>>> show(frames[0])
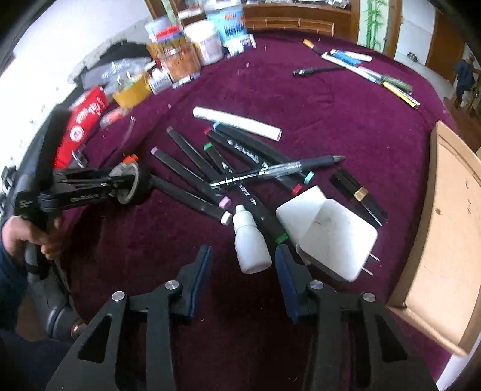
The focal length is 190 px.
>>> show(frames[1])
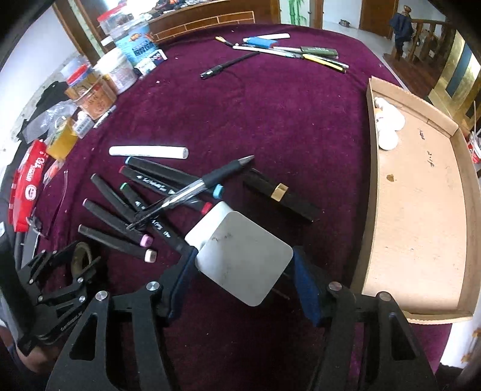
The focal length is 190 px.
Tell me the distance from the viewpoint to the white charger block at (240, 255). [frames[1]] 10.9 cm
